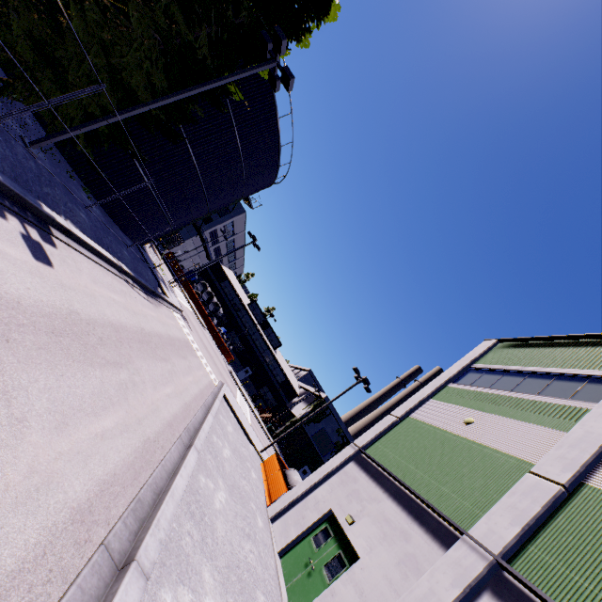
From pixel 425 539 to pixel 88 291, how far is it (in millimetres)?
11703

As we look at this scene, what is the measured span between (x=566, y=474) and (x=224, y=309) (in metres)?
53.9

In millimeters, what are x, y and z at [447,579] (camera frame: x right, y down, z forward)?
(3343, 6374, 6879)

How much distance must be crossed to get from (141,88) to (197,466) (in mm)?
14422

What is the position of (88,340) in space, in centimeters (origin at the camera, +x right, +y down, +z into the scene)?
(-479, 88, 680)

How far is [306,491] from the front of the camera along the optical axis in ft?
44.9

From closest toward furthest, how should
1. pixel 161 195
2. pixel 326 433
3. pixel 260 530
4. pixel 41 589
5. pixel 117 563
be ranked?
pixel 41 589, pixel 117 563, pixel 260 530, pixel 161 195, pixel 326 433

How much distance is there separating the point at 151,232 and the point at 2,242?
17688 mm

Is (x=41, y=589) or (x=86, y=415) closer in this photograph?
(x=41, y=589)

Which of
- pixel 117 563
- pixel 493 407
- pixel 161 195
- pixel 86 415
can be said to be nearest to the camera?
pixel 117 563

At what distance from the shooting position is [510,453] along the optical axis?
9.45 meters

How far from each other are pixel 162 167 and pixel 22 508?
18.7m

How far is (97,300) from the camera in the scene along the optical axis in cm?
872

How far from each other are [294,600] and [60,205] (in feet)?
49.7

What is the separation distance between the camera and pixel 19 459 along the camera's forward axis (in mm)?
3447

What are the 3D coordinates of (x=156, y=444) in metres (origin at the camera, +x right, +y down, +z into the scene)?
(-3.41, 3.38, 7.10)

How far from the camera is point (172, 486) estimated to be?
19.6 ft

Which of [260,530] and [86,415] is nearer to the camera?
[86,415]

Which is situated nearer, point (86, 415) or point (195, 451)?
point (86, 415)

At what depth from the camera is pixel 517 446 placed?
9.55 meters

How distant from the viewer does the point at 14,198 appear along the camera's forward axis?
6965mm

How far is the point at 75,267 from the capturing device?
28.0ft

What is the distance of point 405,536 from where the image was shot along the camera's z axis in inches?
346
